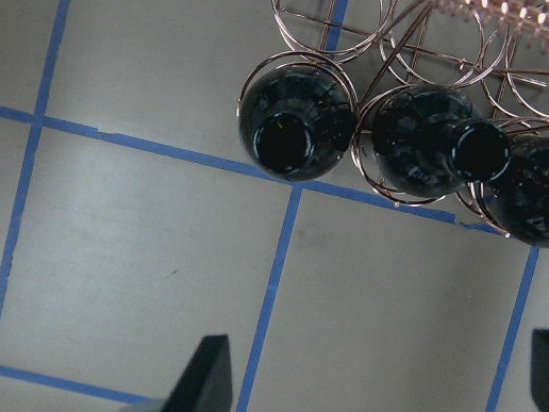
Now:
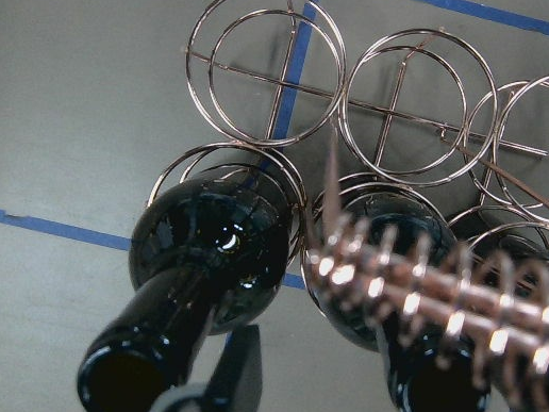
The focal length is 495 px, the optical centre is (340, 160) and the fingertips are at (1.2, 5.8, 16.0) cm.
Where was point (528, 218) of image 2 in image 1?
[534, 119]
